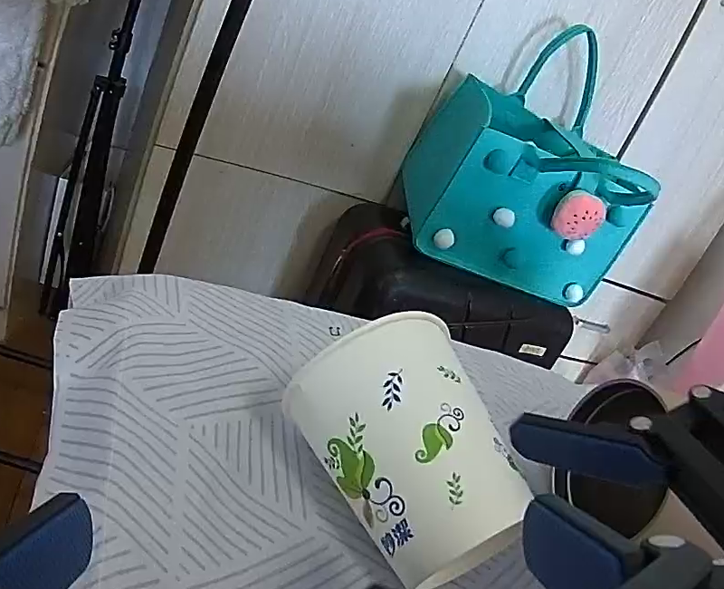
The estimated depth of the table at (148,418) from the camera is 22.1 cm.
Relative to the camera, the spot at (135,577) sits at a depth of 17.0 cm.
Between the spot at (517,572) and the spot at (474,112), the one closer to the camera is the spot at (517,572).
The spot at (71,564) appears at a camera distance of 11.5 cm.
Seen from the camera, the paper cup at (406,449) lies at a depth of 20.1 cm.
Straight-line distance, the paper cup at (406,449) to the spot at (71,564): 11.1 cm.
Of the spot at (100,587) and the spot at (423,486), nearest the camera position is the spot at (100,587).
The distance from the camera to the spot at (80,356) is 23.1 cm.
